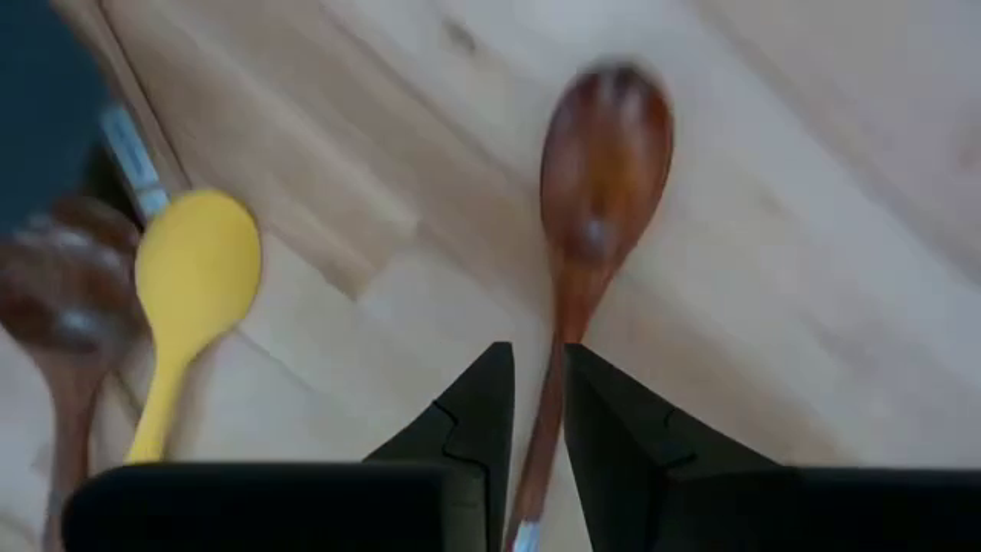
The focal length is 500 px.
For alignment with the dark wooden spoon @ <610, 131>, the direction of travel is right.
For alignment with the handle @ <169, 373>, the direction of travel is left.
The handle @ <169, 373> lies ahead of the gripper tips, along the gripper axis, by 3 inches.
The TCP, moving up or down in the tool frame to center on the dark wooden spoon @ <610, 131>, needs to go 2 inches up.
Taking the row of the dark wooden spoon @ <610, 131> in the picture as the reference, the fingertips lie below it.
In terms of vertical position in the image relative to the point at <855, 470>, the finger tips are further up.
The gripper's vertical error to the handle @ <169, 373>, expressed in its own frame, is 2 inches down.
